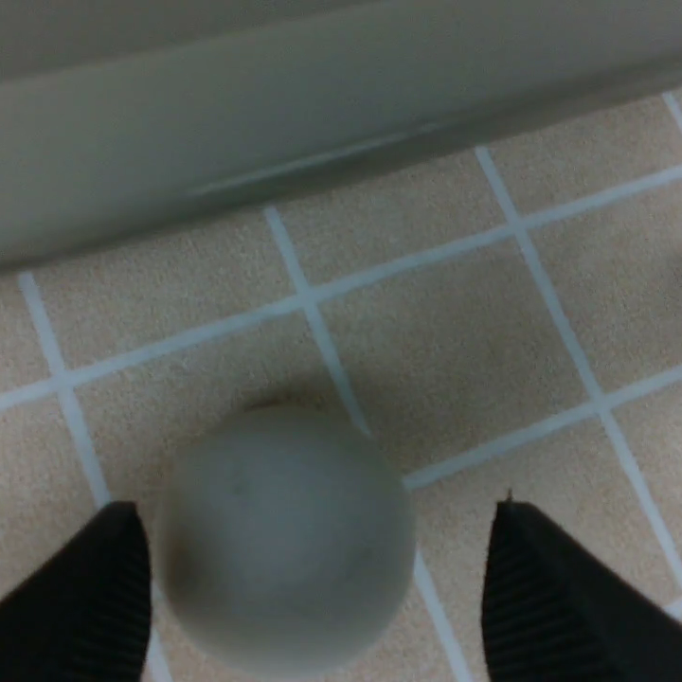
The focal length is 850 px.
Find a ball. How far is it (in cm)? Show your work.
Location: (285, 517)
Edge pixels: (160, 507), (409, 580)
Span in pixels = sqrt((409 - 160)**2 + (580 - 507)**2) = 259 px
Real span ~ 3.5 cm
Distance = focal length * real span / span in pixels = 850 * 3.5 / 259 = 11.5 cm
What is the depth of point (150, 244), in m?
0.15
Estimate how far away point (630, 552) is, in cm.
15.6
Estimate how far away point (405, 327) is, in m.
0.16
